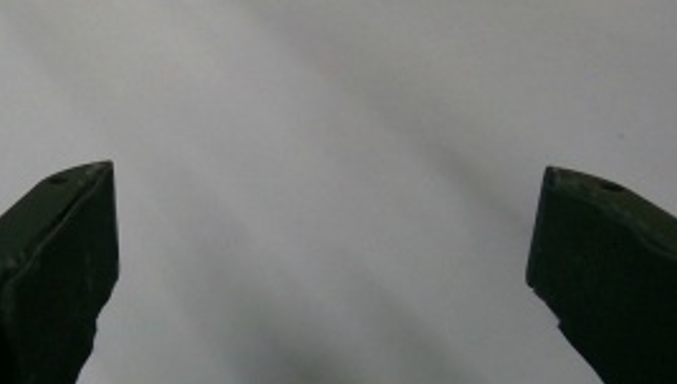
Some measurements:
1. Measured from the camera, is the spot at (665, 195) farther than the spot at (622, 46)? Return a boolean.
false
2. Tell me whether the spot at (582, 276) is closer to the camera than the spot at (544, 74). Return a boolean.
true
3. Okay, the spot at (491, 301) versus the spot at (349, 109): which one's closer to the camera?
the spot at (491, 301)
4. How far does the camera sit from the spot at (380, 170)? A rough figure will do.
0.16 m
